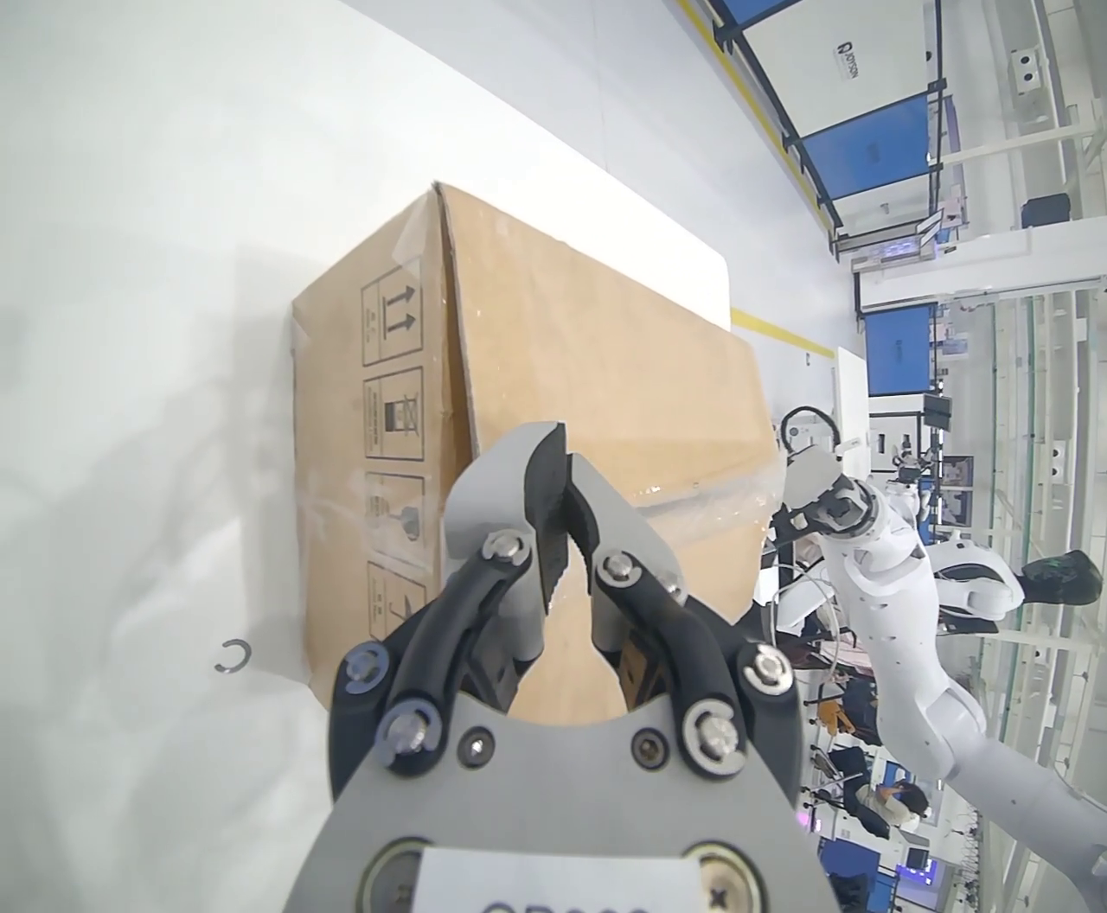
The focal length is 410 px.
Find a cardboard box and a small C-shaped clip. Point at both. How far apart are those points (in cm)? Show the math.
Cardboard box: pixel (463, 324), depth ≈ 13.5 cm
Small C-shaped clip: pixel (247, 651), depth ≈ 22.5 cm
Difference in the image plane ≈ 21.3 cm
Depth difference = 22.5 - 13.5 = 9.0 cm
Total distance = sqrt(difference in the image plane^2 + depth difference^2) = sqrt(21.3^2 + 9.0^2) = 23.1 cm
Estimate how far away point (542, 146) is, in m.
0.388
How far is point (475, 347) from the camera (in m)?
0.138
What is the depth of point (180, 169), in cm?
19.7
